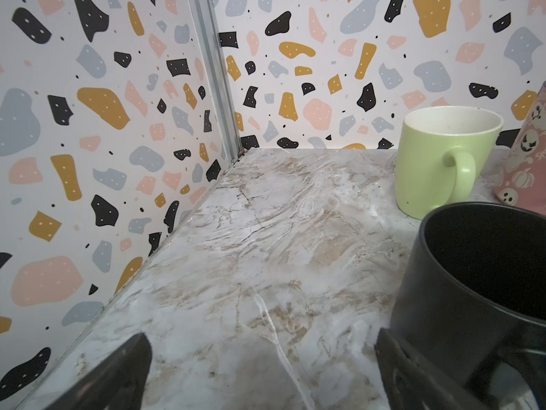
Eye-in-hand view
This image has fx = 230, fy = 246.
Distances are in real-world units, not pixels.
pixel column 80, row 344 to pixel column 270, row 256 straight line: 8.2 inches
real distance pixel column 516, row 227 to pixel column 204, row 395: 9.3 inches
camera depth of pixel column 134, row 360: 3.1 inches
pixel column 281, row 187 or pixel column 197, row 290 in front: pixel column 197, row 290
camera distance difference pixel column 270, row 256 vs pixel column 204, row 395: 4.1 inches
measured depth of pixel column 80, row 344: 8.3 inches
